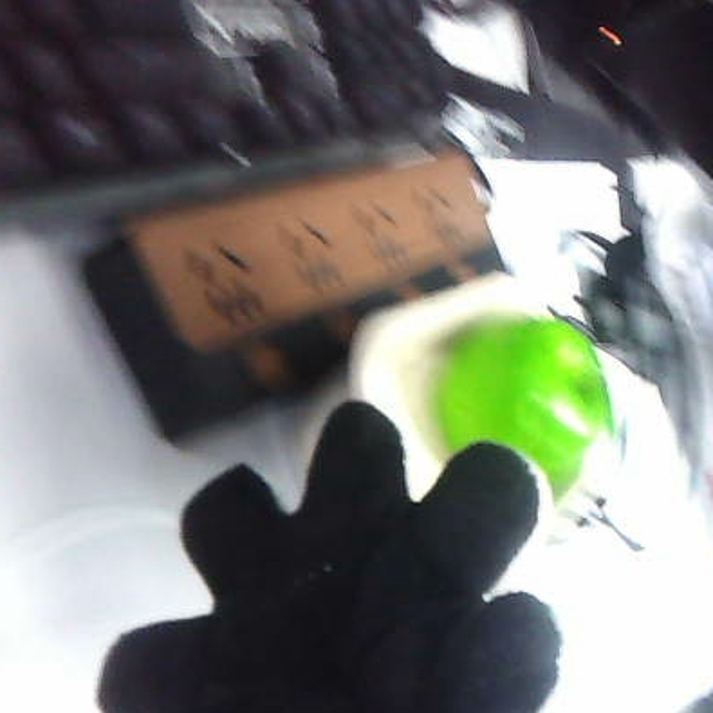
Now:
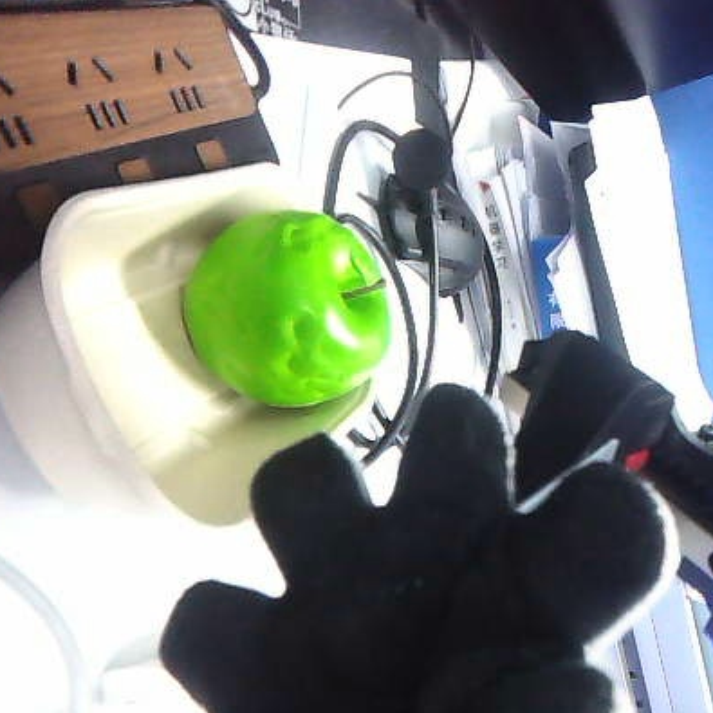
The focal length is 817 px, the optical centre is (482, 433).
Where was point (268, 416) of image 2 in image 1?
hidden
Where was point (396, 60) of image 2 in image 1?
[602, 173]
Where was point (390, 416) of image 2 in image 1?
[604, 495]
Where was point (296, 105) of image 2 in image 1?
[519, 218]
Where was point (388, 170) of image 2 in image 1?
[599, 272]
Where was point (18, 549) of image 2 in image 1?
hidden
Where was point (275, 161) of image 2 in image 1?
[502, 269]
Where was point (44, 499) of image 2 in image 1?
hidden
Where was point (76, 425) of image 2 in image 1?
hidden
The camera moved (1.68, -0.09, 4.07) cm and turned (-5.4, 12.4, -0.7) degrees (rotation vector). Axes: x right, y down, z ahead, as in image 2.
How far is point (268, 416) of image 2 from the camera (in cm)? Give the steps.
Same point in image 1: hidden, so can't triangulate
Depth by eye ≈ 35.0 cm
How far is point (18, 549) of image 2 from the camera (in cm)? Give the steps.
Same point in image 1: hidden, so can't triangulate
Depth by eye ≈ 26.7 cm
